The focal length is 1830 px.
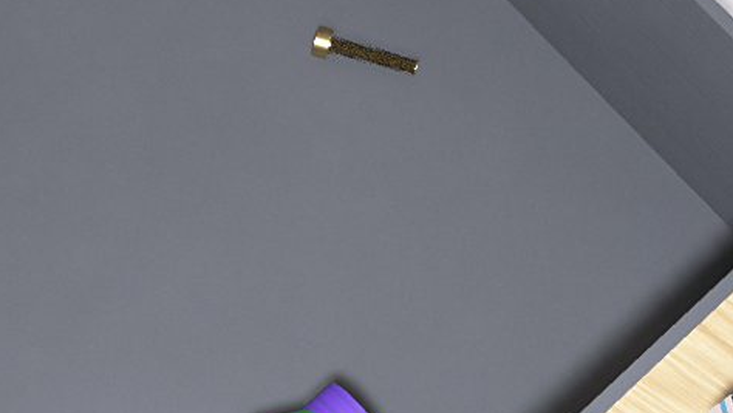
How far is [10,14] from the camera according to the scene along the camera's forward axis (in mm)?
716

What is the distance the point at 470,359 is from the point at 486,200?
0.207ft

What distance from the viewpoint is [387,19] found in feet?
2.39

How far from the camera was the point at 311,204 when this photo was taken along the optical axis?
0.70 metres

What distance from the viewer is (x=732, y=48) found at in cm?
61.3

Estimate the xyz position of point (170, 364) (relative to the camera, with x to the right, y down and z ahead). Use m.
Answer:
(-0.072, 0.058, 0.681)

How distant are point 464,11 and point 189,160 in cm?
12.6

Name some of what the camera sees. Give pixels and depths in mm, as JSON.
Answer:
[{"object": "bolt", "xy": [357, 51], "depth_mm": 713}]

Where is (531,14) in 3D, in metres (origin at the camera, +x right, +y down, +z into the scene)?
(0.065, -0.076, 0.725)

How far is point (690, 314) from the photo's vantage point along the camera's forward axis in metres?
0.58

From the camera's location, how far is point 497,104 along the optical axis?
72.0 cm

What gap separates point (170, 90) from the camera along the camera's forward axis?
2.336 ft

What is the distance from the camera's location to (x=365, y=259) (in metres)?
0.70
